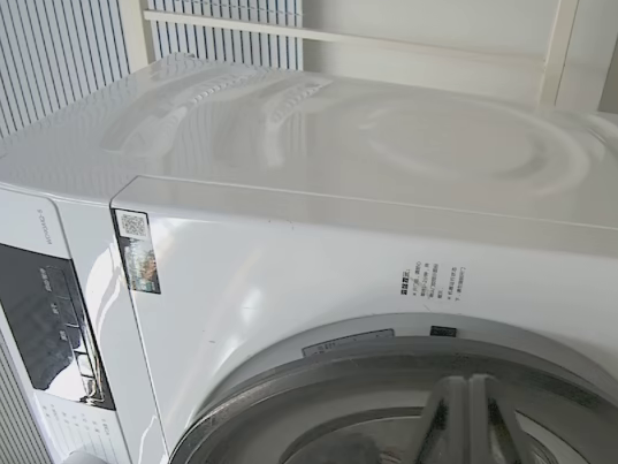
Is the spot at pixel 276,378 or is the spot at pixel 149,458 the farther one from the camera?
A: the spot at pixel 149,458
B: the spot at pixel 276,378
A

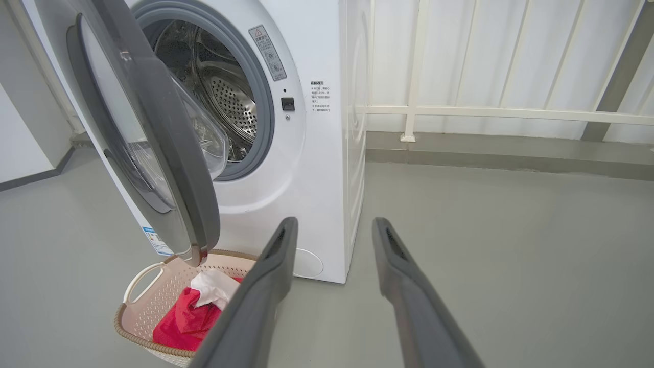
Is the spot at pixel 63,352 or is the spot at pixel 447,107 the farther one from the camera?
A: the spot at pixel 447,107
B: the spot at pixel 63,352
A

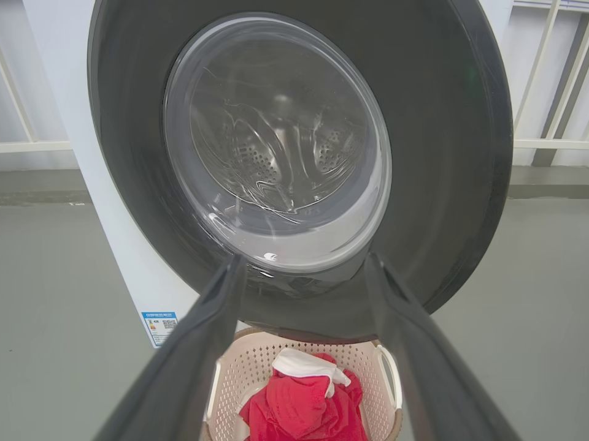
Is the spot at pixel 584,369 or is the spot at pixel 171,236 the farther one from the camera?
A: the spot at pixel 584,369
B: the spot at pixel 171,236
A

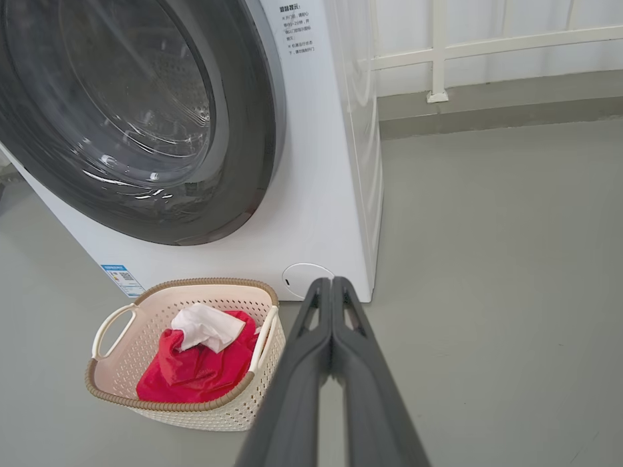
Is the spot at pixel 23,243 or is the spot at pixel 558,256 the farther one from the camera?
A: the spot at pixel 558,256
B: the spot at pixel 23,243
B

